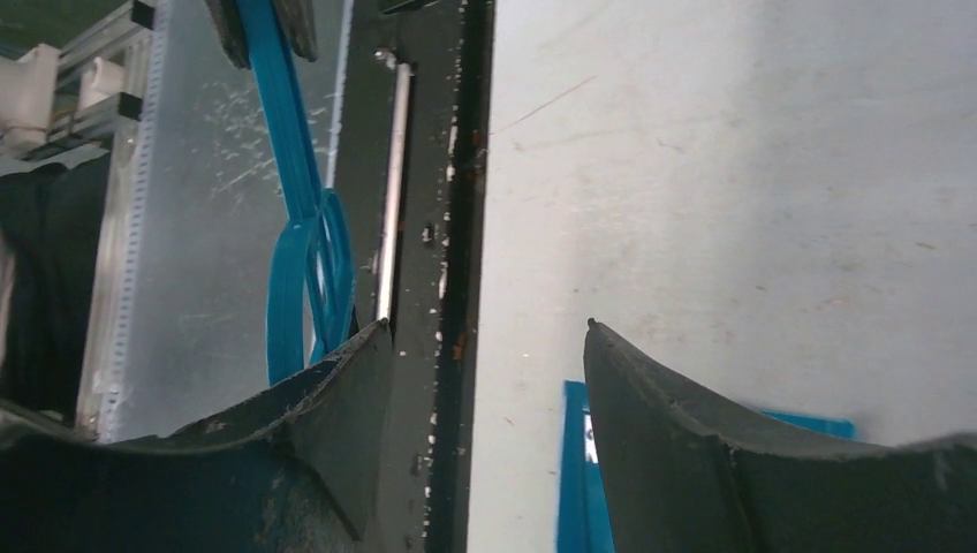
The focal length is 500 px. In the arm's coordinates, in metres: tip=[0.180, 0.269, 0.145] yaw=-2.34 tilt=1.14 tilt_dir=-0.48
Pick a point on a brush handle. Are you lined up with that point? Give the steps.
Brush handle: pixel (294, 184)
Where the gripper would land if lowered straight down: (623, 343)
Error right in the image: about -0.028 m
Error up in the image: about 0.037 m
Image right, in the arm's axes = (cos(yaw), sin(yaw)) = (cos(-2.34), sin(-2.34)) = (-0.696, -0.718)
Image up, in the arm's axes = (-sin(yaw), cos(yaw)) = (0.718, -0.696)
Move = error right * image right + error up * image up = -0.028 * (-0.696, -0.718) + 0.037 * (0.718, -0.696) = (0.046, -0.006) m
New position = tip + move = (0.180, 0.269) + (0.046, -0.006) = (0.226, 0.263) m
Distance to move = sqrt(0.046^2 + (-0.006)^2) = 0.046 m
Lined up (within 0.02 m)? 0.046 >= 0.02, so no
